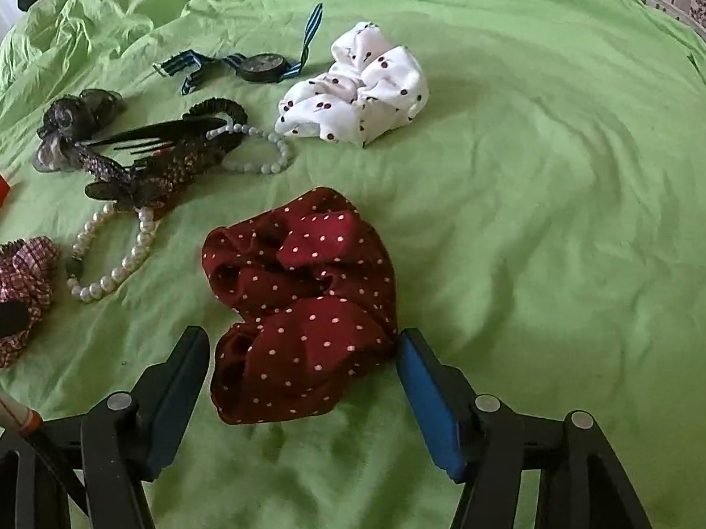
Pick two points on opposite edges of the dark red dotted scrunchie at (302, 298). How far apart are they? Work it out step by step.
Physical size: about 5.9 cm
Edge pixels: (232, 309), (395, 297)
Apparent size = sqrt((395 - 232)^2 + (309 - 297)^2) = 163 px
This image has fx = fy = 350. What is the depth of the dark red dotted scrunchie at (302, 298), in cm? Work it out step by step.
Depth = focal length * physical size / apparent size = 350 * 5.9 / 163 = 12.7 cm
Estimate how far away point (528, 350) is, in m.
0.103
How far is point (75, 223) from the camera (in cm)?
21.6
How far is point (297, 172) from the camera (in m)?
0.191
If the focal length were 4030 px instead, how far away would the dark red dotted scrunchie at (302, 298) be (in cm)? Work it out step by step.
Depth = focal length * physical size / apparent size = 4030 * 5.9 / 163 = 145.9 cm
